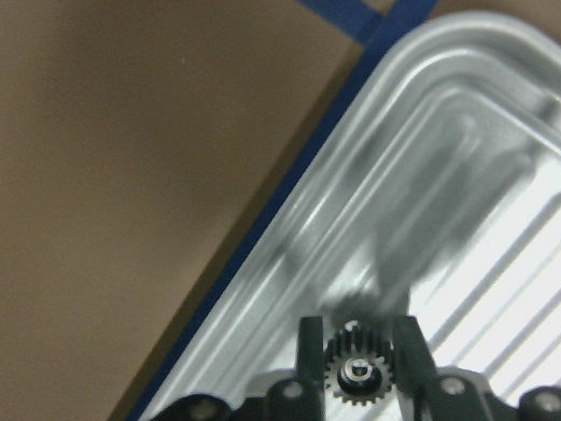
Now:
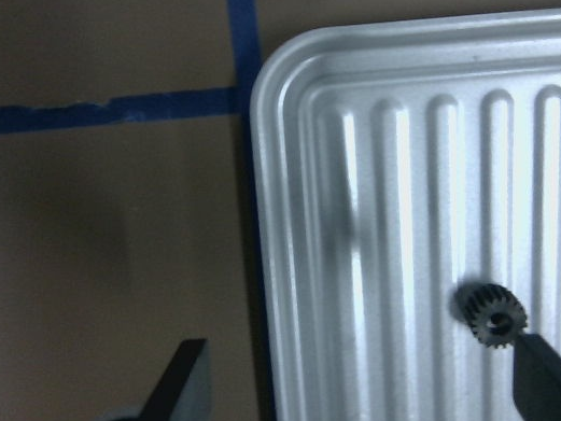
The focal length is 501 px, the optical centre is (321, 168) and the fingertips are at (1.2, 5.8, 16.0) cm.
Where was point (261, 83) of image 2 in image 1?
[419, 35]
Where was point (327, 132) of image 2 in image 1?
[437, 141]
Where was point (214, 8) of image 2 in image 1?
out of view
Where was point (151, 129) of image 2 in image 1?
out of view
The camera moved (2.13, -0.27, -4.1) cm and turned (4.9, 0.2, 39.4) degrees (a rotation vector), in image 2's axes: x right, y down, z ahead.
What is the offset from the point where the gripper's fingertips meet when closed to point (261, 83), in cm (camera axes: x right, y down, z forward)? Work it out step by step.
Match in image 1: (419, 35)
Lens distortion: small
Corrected for the turn = (419, 35) rotated by (-4.9, -0.2, -39.4) degrees = (325, 46)
Shift in x = 325 - 261 = 64 px
Pixels from centre = 325 - 321 = 4 px
Depth = (focal length * move right - pixels from centre * move ahead) / shift = (501 * 2.13 - 4 * (-4.1)) / 64 = (1067.13 - (-16.4)) / 64 = 1083.53 / 64 = 16.9 cm
Right of the camera = (x - centre x) * depth / focal length = (261 - 321) * 16.9 / 501 = -2.0 cm
Down from the camera = (y - centre y) * depth / focal length = (83 - 168) * 16.9 / 501 = -2.9 cm
Offset = (right, down, depth) - fingertips = (-2.0, -2.9, 16.9) - (1.2, 5.8, 16.0) = (-3.2, -8.7, 0.9) cm
Is that point where the fingertips would close? no
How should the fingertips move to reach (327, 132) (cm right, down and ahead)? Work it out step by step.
Match in image 1: (437, 141)
Lens distortion: small
Corrected for the turn = (437, 141) rotated by (-4.9, -0.2, -39.4) degrees = (405, 114)
Shift in x = 405 - 327 = 78 px
Pixels from centre = 405 - 321 = 84 px
Depth = (focal length * move right - pixels from centre * move ahead) / shift = (501 * 2.13 - 84 * (-4.1)) / 78 = (1067.13 - (-344.4)) / 78 = 1411.53 / 78 = 18.1 cm
Right of the camera = (x - centre x) * depth / focal length = (327 - 321) * 18.1 / 501 = 0.2 cm
Down from the camera = (y - centre y) * depth / focal length = (132 - 168) * 18.1 / 501 = -1.3 cm
Offset = (right, down, depth) - fingertips = (0.2, -1.3, 18.1) - (1.2, 5.8, 16.0) = (-1.0, -7.1, 2.1) cm
Is that point where the fingertips would close? no
